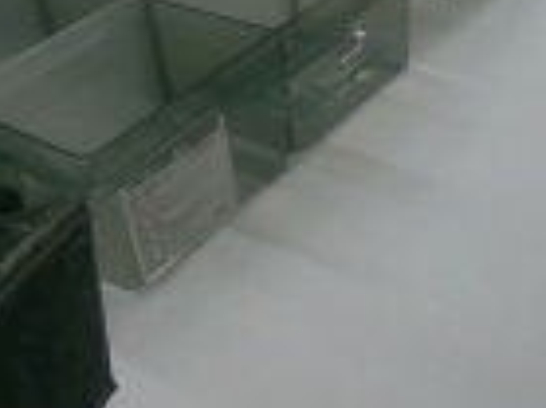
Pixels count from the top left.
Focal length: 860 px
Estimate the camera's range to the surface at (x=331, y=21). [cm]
22.9 cm.
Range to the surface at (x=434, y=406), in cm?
17.3 cm, roughly.
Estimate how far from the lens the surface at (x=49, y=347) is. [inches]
The depth is 3.4 in.
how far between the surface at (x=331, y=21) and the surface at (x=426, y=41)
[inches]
Around 2.8 in, point to point.
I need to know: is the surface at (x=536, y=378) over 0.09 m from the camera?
yep
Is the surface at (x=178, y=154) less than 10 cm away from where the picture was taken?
nope
